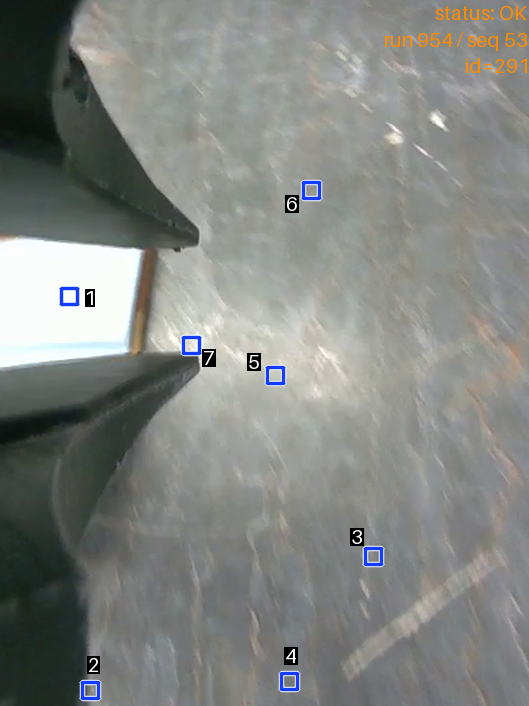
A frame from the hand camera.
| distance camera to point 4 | 20.9 cm. |
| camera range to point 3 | 21.9 cm. |
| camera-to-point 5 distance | 25.3 cm. |
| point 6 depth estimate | 28.8 cm. |
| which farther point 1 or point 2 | Point 1. |
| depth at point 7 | 26.5 cm. |
